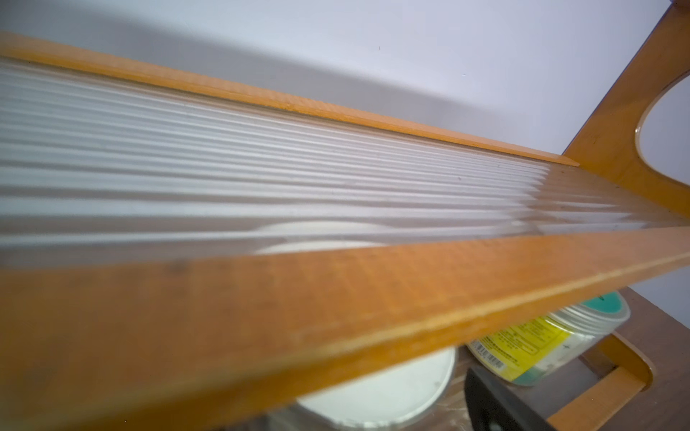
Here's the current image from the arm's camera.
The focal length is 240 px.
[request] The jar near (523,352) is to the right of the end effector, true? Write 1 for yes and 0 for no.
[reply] 1
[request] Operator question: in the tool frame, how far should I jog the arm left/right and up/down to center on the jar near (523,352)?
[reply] The in-plane displacement from the gripper axis to the jar near (523,352) amounts to 5.3 in to the right and 2.8 in down.
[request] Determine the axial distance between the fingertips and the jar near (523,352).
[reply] Measured along the approach axis, the fingertips are short of the jar near (523,352) by 2.5 in.
